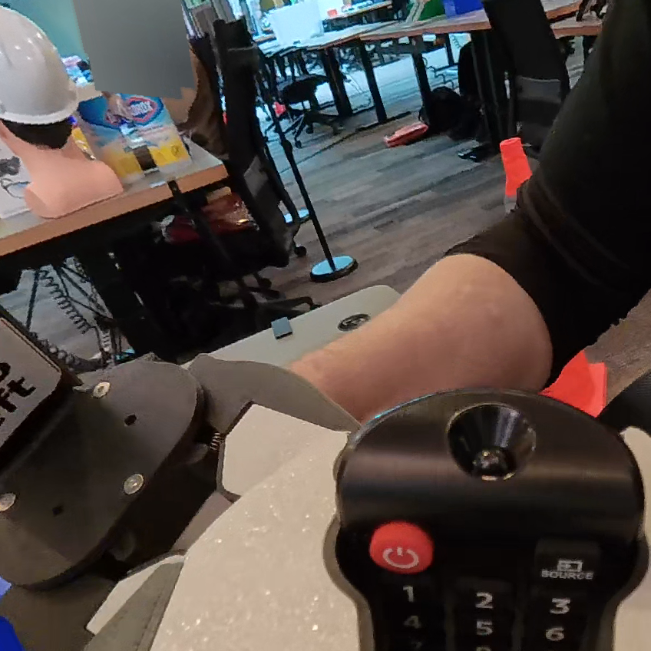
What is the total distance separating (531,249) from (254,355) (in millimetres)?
389

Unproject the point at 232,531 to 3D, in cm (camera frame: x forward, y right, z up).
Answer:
(9.7, -1.4, -3.2)

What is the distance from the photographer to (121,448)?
0.622 ft

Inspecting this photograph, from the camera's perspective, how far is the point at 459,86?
4.849 m

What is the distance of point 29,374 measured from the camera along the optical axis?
0.200m

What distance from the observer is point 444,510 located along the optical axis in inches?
3.11

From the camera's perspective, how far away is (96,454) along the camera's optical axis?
19.3 cm

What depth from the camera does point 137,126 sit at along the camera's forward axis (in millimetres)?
1909

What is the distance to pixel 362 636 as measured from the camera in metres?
0.072

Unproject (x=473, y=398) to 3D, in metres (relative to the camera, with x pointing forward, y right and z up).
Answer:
(0.089, 0.022, -0.011)

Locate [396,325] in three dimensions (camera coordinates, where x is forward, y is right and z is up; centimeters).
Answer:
(34.6, 4.0, -0.2)

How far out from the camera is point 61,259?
5.740 feet

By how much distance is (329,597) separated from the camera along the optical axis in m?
0.080
